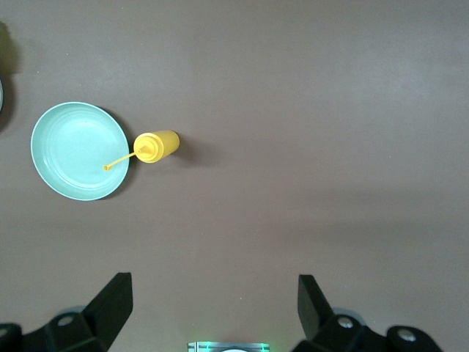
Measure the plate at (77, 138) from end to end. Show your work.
True size ≈ 19.7 cm
Edge pixels: (79, 102), (79, 199)
Size in the image = 199 − 102 = 97 px
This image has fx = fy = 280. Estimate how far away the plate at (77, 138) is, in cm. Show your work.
Distance = focal length × true size ÷ size in the image = 280 × 19.7 ÷ 97 = 56.9 cm
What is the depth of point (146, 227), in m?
0.620
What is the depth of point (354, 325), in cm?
10.2
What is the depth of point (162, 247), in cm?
62.9
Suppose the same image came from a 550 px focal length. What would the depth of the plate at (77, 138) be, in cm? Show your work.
Distance = focal length × true size ÷ size in the image = 550 × 19.7 ÷ 97 = 111.7 cm
